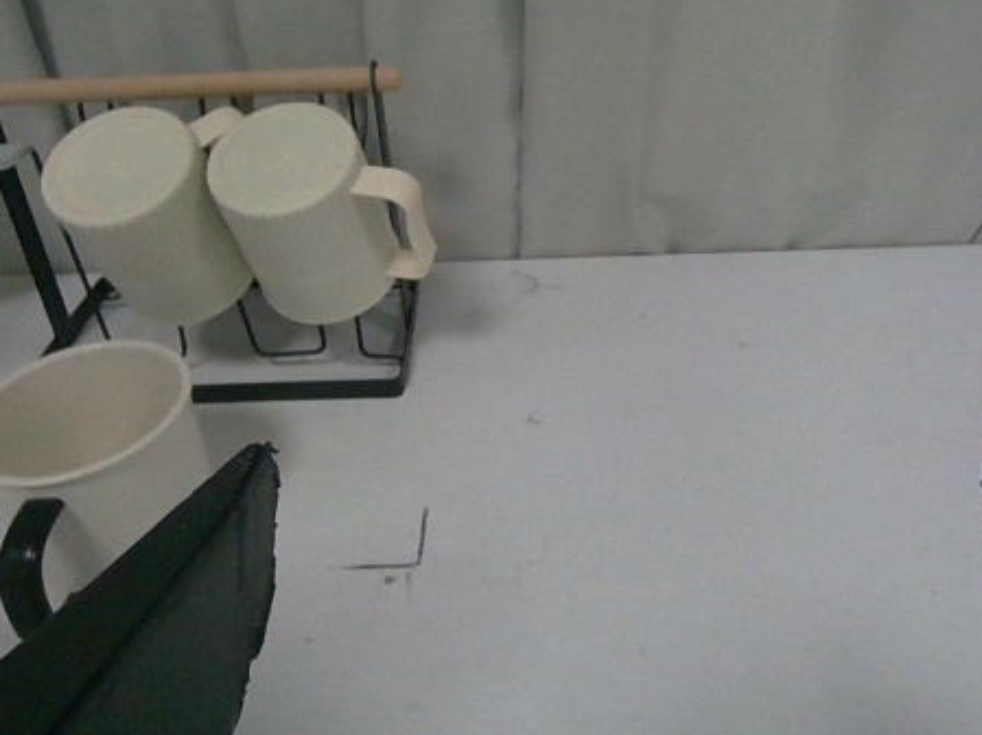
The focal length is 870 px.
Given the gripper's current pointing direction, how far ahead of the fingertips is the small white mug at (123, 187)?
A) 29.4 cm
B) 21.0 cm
A) 29.4 cm
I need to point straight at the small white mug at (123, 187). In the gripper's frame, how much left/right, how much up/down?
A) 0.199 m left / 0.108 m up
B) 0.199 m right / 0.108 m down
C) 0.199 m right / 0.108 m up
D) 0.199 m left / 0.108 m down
D) 0.199 m left / 0.108 m down
